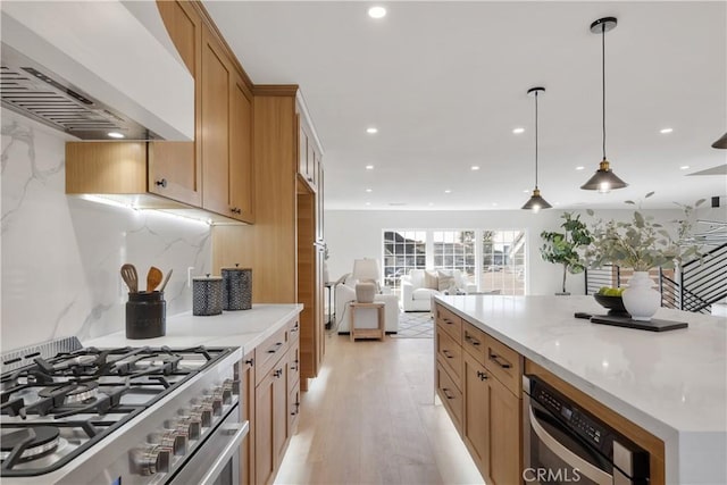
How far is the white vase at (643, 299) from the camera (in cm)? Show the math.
Opposite edges: (641, 271), (641, 320)
Actual span across the line of sight ≈ 21.4 cm
Span in pixels = 320 - 271 = 49 px
Focal length ≈ 410 px
Distance from the camera = focal length * actual span / span in pixels = 410 * 21.4 / 49 = 179.1 cm
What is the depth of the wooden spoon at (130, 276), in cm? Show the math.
Opposite edges: (125, 263), (135, 292)
Actual span across the line of sight ≈ 12.9 cm
Span in pixels = sqrt((135 - 125)^2 + (292 - 263)^2) = 31 px
Distance from the camera = focal length * actual span / span in pixels = 410 * 12.9 / 31 = 170.6 cm
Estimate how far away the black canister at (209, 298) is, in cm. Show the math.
Opposite edges: (207, 275), (207, 316)
Actual span across the line of sight ≈ 22.1 cm
Span in pixels = 316 - 275 = 41 px
Distance from the camera = focal length * actual span / span in pixels = 410 * 22.1 / 41 = 221.0 cm
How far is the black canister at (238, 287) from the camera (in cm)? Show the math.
Opposite edges: (236, 263), (236, 310)
Actual span across the line of sight ≈ 27.8 cm
Span in pixels = 310 - 263 = 47 px
Distance from the camera = focal length * actual span / span in pixels = 410 * 27.8 / 47 = 242.5 cm
